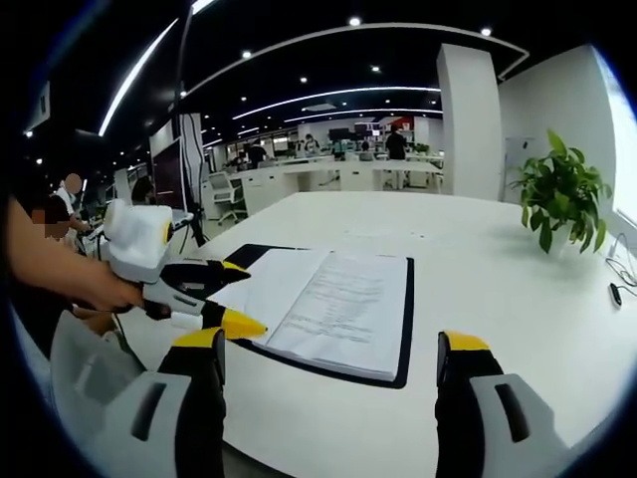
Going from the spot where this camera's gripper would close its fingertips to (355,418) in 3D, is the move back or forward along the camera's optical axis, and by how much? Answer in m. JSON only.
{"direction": "forward", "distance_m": 0.047}

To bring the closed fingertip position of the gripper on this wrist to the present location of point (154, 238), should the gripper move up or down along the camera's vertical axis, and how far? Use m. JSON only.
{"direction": "up", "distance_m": 0.068}

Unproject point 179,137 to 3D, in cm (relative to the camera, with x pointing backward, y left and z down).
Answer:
(-44.1, 42.9, -31.1)

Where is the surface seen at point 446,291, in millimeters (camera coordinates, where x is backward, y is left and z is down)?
(-345, -226, 88)

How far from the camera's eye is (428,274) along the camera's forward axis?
15.74 inches

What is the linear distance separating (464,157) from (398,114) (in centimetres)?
447.3

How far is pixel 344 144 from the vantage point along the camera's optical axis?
5.12 meters

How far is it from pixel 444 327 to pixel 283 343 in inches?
9.63

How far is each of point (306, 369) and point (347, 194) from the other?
3.180 ft

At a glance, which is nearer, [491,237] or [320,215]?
[491,237]

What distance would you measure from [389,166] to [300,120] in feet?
14.49

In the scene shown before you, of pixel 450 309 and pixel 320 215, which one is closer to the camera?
pixel 450 309

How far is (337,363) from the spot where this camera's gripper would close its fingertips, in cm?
13.8

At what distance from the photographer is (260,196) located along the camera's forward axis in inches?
110.08

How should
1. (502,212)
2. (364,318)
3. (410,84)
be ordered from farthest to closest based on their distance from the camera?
(410,84) → (502,212) → (364,318)

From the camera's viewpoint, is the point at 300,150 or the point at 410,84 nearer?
the point at 410,84

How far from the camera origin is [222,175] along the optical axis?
2.95 metres

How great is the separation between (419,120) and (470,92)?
14.204 feet

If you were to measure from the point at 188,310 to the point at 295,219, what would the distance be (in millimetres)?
653

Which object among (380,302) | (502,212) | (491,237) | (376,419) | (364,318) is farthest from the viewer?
(502,212)

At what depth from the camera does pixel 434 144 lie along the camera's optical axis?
5465 millimetres

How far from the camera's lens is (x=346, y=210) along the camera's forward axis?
2.747ft

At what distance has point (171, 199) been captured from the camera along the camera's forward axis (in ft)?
1.82

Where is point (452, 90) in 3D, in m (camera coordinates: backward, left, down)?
(-1.719, -1.551, -1.916)

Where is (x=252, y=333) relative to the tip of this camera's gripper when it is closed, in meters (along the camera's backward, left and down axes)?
(-0.071, 0.082, 0.031)

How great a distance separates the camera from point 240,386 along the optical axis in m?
0.21

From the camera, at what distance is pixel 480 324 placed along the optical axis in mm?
257
